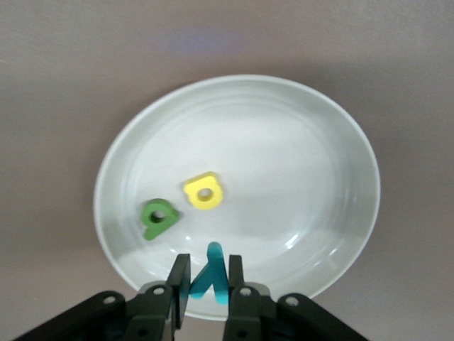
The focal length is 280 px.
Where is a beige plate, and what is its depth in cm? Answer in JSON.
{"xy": [319, 178], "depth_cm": 20.6}
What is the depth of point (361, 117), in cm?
19.6
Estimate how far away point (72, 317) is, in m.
0.100
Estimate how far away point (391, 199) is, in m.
0.227
